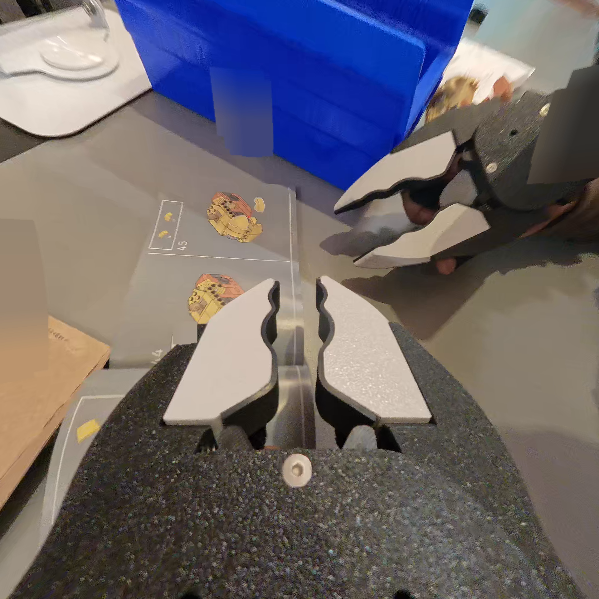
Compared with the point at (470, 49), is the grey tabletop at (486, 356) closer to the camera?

yep

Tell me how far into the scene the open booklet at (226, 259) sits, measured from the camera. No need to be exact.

It's about 21 centimeters away.

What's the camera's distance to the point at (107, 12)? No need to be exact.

Depth: 34 centimeters.

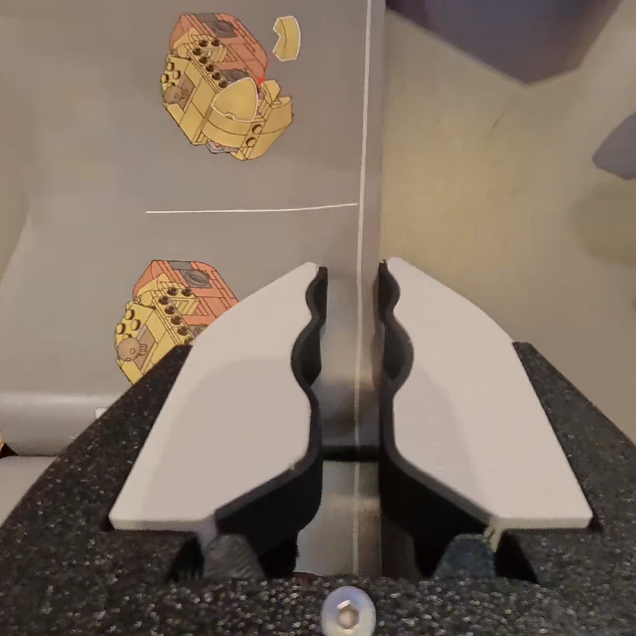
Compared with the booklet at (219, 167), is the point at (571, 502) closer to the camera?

yep

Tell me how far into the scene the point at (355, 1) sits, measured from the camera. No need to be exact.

It's about 17 centimeters away.

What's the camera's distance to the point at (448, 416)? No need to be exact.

Depth: 8 centimeters.

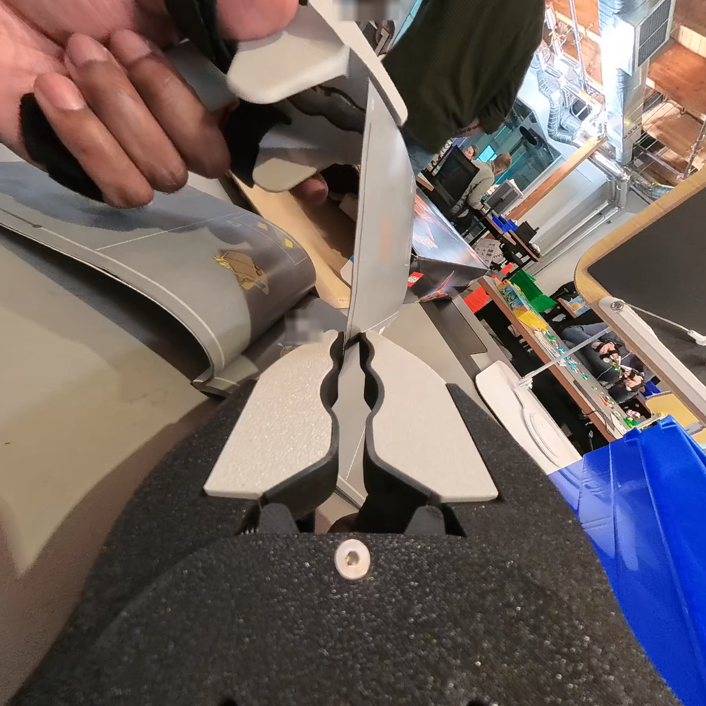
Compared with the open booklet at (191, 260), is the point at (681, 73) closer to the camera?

nope

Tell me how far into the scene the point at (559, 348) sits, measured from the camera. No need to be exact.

It's about 169 centimeters away.

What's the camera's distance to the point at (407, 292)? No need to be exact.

Depth: 36 centimeters.

